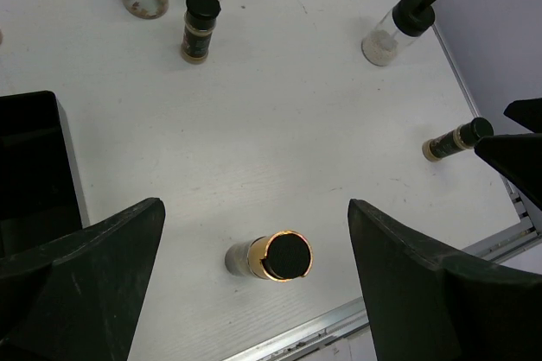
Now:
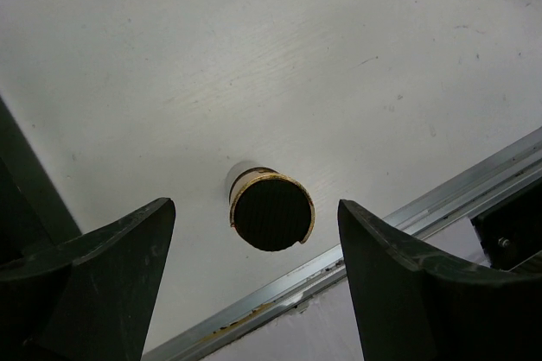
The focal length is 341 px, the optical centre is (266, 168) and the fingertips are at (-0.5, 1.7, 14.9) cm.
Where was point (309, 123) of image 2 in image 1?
[291, 224]
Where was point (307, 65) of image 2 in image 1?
[294, 184]
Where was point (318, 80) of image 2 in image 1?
[301, 195]
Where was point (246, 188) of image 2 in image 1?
[275, 236]
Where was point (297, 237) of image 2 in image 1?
[301, 272]
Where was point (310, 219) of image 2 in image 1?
[309, 262]
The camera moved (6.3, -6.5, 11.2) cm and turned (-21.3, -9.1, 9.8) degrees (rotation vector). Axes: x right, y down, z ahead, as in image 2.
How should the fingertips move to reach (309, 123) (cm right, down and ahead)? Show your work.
Match in image 1: (291, 224)
Lens distortion: small
Without the rotation = (291, 224) rotated by (21.3, 9.1, -9.8) degrees = (346, 86)
Parallax in x = 346 - 309 = 37 px
Pixels from centre = 346 - 266 = 80 px
Depth = (focal length * move right - pixels from centre * move ahead) / parallax = (341 * 6.3 - 80 * 11.2) / 37 = (2148.3 - 896) / 37 = 1252.3 / 37 = 33.8 cm
Right of the camera = (x - centre x) * depth / focal length = (309 - 266) * 33.8 / 341 = 4.3 cm
Down from the camera = (y - centre y) * depth / focal length = (123 - 168) * 33.8 / 341 = -4.5 cm
From the fingertips = (right, down, depth) - fingertips = (4.3, -4.5, 33.8) - (-0.5, 1.7, 14.9) = (4.8, -6.2, 18.9) cm
Between the fingers? no
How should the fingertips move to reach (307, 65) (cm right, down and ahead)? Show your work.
Match in image 1: (294, 184)
Lens distortion: small
Without the rotation = (294, 184) rotated by (21.3, 9.1, -9.8) degrees = (344, 42)
Parallax in x = 344 - 307 = 37 px
Pixels from centre = 344 - 266 = 78 px
Depth = (focal length * move right - pixels from centre * move ahead) / parallax = (341 * 6.3 - 78 * 11.2) / 37 = (2148.3 - 873.6) / 37 = 1274.7 / 37 = 34.5 cm
Right of the camera = (x - centre x) * depth / focal length = (307 - 266) * 34.5 / 341 = 4.1 cm
Down from the camera = (y - centre y) * depth / focal length = (65 - 168) * 34.5 / 341 = -10.4 cm
From the fingertips = (right, down, depth) - fingertips = (4.1, -10.4, 34.5) - (-0.5, 1.7, 14.9) = (4.6, -12.1, 19.6) cm
Between the fingers? no
